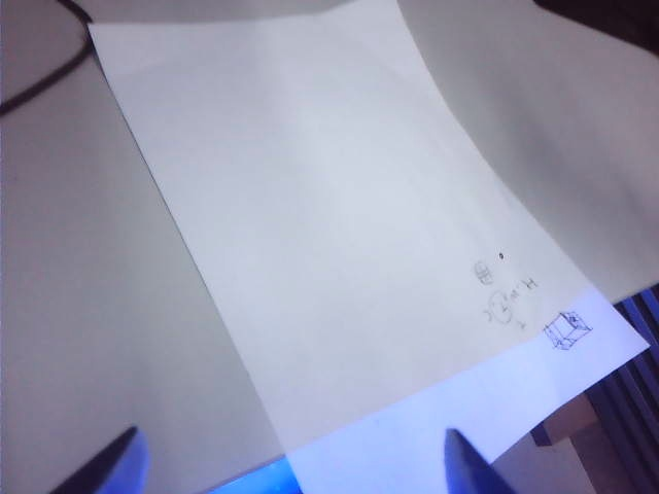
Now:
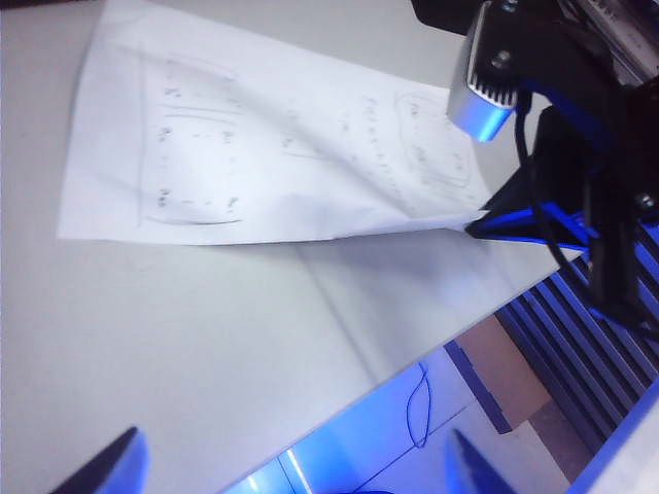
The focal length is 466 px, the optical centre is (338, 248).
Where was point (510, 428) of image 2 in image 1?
[549, 442]
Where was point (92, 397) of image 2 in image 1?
[180, 333]
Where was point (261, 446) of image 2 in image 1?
[334, 410]
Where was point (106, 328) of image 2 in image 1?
[199, 268]
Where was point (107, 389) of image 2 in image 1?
[195, 327]
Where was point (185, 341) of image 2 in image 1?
[272, 293]
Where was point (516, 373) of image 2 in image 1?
hidden
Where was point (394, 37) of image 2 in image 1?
[508, 14]
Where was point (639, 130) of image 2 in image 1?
out of view
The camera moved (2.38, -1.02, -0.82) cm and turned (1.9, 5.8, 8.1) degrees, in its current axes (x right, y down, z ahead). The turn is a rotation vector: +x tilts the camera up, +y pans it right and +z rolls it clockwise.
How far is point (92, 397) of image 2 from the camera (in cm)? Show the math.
In image 1: (180, 333)
Lens distortion: small
Without the rotation = (180, 333) rotated by (-1.9, -5.8, -8.1) degrees = (140, 379)
Shift in x = 140 - 92 = 48 px
Pixels from centre = 140 - 338 = -198 px
Depth = (focal length · move right - pixels from centre · move ahead) / shift = (466 · 2.38 - (-198) · (-0.82)) / 48 = (1109.08 - 162.36) / 48 = 946.72 / 48 = 19.7 cm
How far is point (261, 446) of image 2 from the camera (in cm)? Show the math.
In image 1: (334, 410)
Lens distortion: small
Without the rotation = (334, 410) rotated by (-1.9, -5.8, -8.1) degrees = (311, 430)
Shift in x = 311 - 261 = 50 px
Pixels from centre = 311 - 338 = -27 px
Depth = (focal length · move right - pixels from centre · move ahead) / shift = (466 · 2.38 - (-27) · (-0.82)) / 50 = (1109.08 - 22.14) / 50 = 1086.94 / 50 = 21.7 cm
